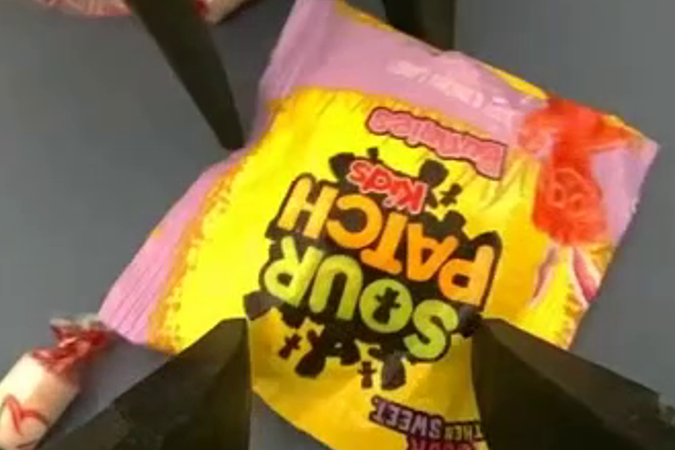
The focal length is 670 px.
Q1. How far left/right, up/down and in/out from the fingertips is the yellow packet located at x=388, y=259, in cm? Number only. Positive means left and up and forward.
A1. (-0.4, 1.6, 0.5)

